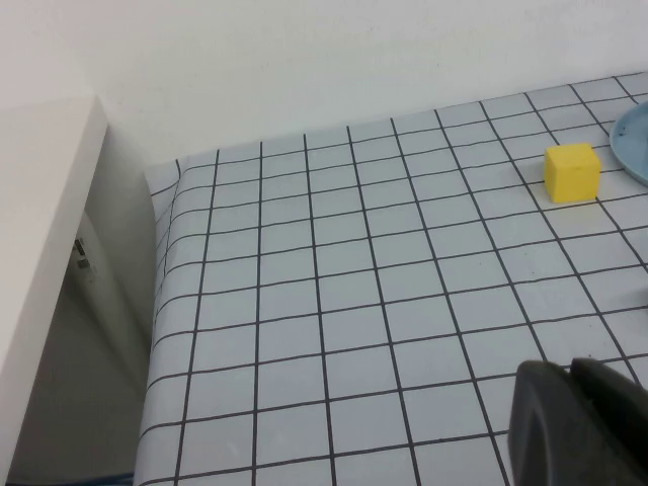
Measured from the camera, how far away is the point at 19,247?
1.516ft

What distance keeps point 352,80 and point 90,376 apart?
0.574 meters

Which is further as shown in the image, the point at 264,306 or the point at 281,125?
the point at 281,125

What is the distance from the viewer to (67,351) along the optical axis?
86.8cm

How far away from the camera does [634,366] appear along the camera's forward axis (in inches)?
16.05

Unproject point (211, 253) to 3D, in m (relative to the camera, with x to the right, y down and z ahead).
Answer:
(-0.106, 0.005, 0.565)

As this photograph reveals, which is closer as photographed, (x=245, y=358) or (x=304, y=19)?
(x=245, y=358)

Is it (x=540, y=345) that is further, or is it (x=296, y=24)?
(x=296, y=24)

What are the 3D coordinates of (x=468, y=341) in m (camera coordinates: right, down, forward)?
(0.101, 0.067, 0.440)

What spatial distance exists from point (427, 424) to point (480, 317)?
100 millimetres

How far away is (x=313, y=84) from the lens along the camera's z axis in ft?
2.205

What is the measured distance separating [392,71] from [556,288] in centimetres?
31.8

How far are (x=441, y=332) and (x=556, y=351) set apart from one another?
3.06 inches

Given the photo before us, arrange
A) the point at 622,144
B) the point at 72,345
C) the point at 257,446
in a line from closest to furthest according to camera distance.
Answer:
the point at 257,446
the point at 622,144
the point at 72,345

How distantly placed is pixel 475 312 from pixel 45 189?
0.367 m

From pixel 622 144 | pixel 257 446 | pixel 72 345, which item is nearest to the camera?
pixel 257 446

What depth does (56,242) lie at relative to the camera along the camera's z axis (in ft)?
1.581

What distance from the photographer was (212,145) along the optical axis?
711 mm

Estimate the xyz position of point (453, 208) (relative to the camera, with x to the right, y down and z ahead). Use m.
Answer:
(0.115, -0.037, 0.562)

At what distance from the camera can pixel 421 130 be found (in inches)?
26.58

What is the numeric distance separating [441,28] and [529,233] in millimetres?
254

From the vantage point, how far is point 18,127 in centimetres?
62.6

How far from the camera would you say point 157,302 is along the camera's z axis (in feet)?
1.835
